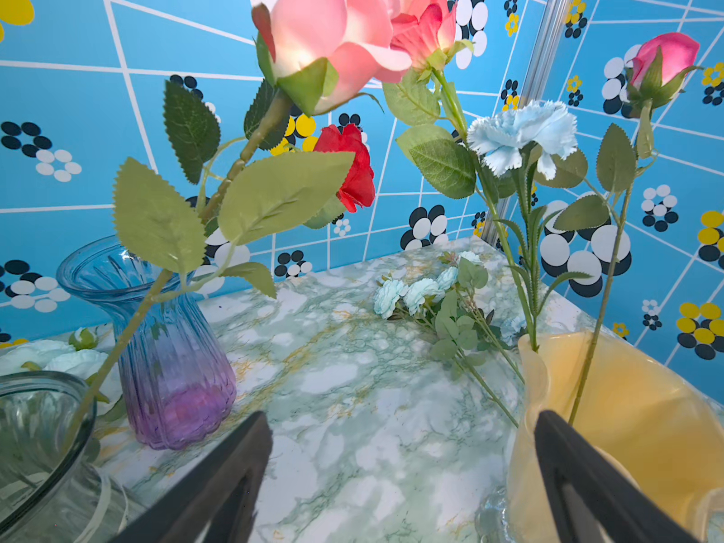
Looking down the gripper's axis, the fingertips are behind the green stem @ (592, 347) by 14.5 cm.
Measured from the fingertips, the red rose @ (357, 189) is 21.7 cm away.
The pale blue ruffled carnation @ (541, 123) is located 18.6 cm from the end effector's fingertips.
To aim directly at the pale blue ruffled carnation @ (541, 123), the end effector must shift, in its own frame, up.
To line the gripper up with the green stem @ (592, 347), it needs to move 17.4 cm right.
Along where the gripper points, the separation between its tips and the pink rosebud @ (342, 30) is 6.8 cm.
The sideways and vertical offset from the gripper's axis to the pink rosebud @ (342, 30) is 2.0 cm left and 10.6 cm up.
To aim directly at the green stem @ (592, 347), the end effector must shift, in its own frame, down.
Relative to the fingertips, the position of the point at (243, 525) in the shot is lower.
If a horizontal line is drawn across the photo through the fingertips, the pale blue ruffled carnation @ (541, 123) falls above it.
